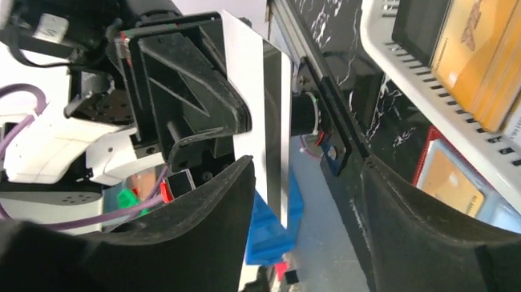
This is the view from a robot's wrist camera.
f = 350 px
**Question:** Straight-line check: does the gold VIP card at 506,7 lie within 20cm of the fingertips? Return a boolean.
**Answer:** true

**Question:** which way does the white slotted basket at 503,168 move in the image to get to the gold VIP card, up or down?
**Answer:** up

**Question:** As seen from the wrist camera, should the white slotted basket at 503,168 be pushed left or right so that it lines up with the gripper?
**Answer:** left

